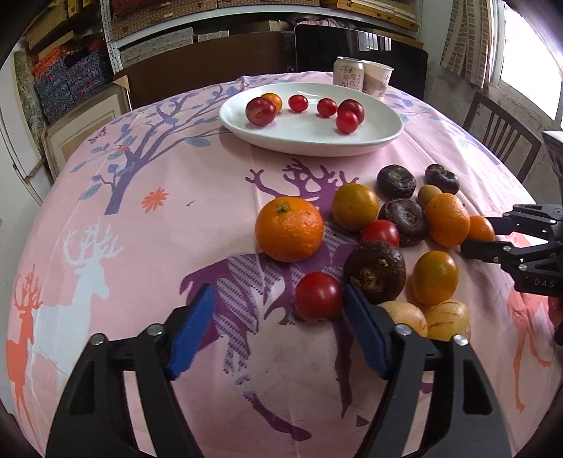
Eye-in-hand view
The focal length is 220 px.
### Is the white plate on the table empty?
No, it has fruit on it.

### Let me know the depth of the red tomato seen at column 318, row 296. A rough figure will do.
4 in

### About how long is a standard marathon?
A standard marathon is about 42.2 kilometres long.

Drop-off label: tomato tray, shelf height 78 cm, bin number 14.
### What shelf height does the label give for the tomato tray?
The label gives a shelf height of 78 cm.

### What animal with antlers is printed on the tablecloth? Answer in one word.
Deer

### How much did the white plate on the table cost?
I can't tell what the plate cost from a photo.

